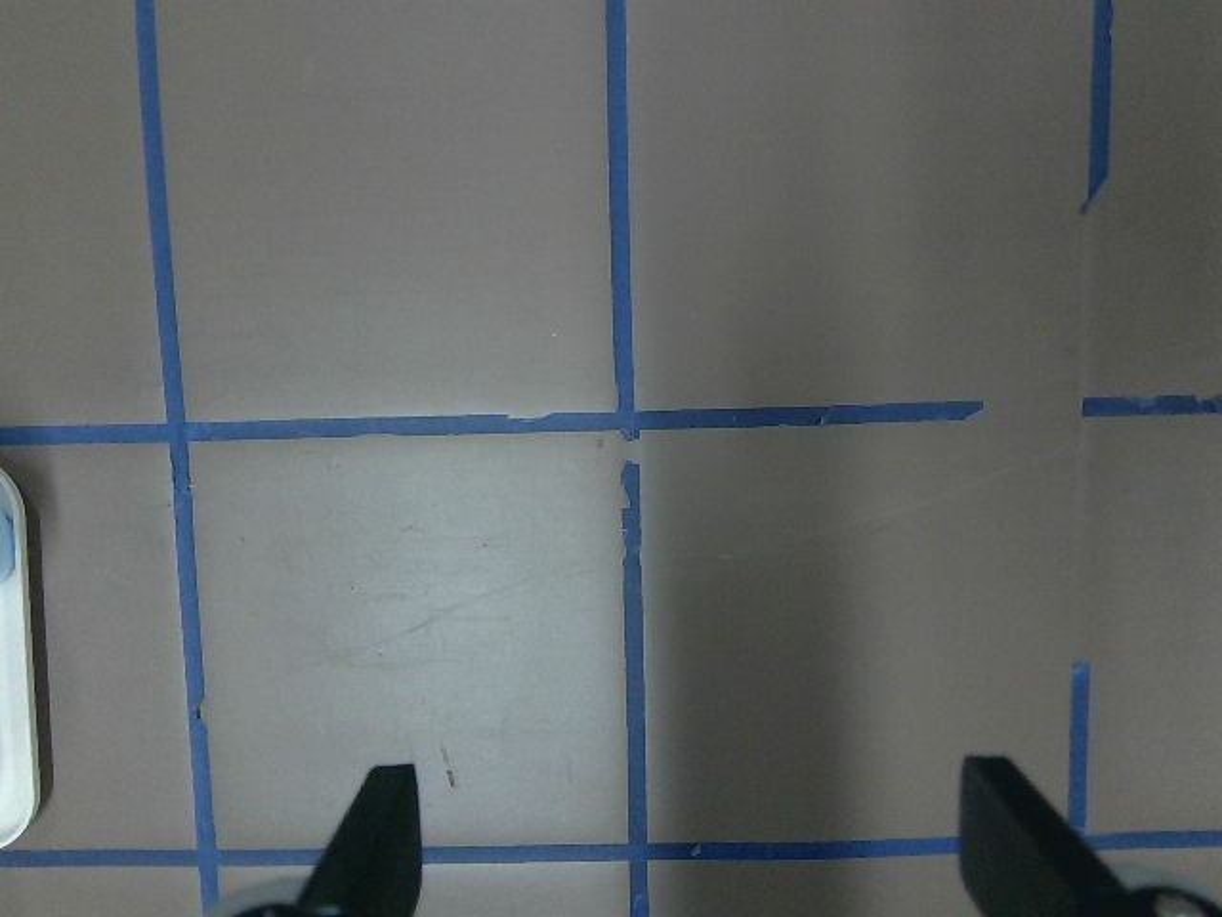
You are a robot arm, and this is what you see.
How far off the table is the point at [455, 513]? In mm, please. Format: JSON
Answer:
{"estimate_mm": 0}
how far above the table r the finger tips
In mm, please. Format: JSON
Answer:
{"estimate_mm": 314}
